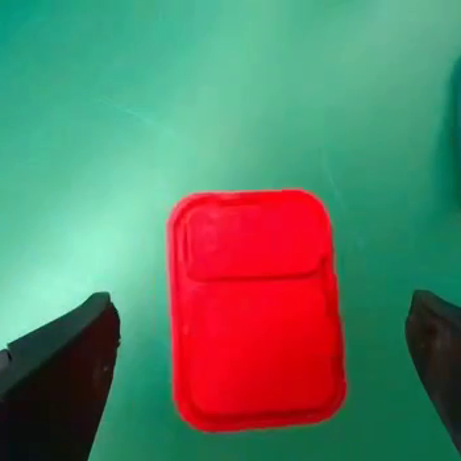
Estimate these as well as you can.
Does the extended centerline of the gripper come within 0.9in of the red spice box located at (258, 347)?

yes

